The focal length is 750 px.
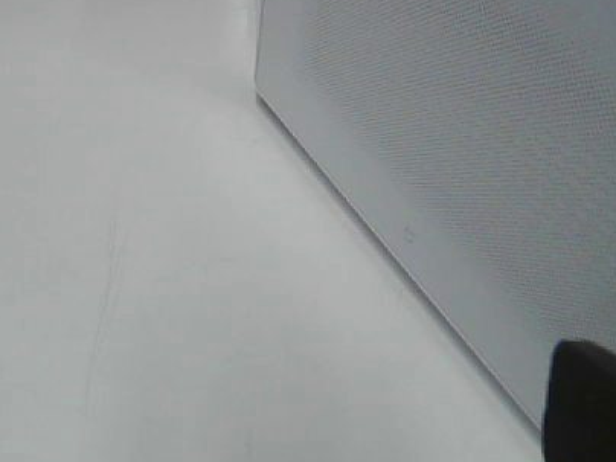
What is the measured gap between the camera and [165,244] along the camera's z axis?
455 millimetres

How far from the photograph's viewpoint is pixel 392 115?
413 mm

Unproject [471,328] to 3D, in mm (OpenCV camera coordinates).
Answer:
(91, 54, 428)

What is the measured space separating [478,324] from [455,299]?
0.061ft

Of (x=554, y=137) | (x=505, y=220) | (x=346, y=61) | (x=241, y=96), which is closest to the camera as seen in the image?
(x=554, y=137)

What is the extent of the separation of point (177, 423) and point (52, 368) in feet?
0.243

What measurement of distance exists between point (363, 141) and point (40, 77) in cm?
25.2

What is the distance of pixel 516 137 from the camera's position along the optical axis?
13.46 inches

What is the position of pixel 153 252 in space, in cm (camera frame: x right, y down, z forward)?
(-9.4, 1.3, 44.9)

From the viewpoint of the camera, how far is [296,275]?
45.2 cm

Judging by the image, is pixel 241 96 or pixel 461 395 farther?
pixel 241 96

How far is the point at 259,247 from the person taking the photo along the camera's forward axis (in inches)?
18.20

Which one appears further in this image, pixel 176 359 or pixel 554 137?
pixel 176 359

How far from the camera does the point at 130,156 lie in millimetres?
498

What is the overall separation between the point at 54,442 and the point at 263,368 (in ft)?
0.372

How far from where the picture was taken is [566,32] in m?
0.300

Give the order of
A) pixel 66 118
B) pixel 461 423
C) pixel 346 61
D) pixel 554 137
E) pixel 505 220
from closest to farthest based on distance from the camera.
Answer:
pixel 554 137
pixel 505 220
pixel 461 423
pixel 346 61
pixel 66 118

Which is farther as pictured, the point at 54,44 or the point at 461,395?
the point at 54,44

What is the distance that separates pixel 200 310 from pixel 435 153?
0.157 metres

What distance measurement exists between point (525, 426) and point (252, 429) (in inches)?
5.68

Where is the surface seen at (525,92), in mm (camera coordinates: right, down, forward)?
(92, -59, 328)

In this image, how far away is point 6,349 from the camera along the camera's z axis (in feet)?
1.297

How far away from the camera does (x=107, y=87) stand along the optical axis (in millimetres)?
539
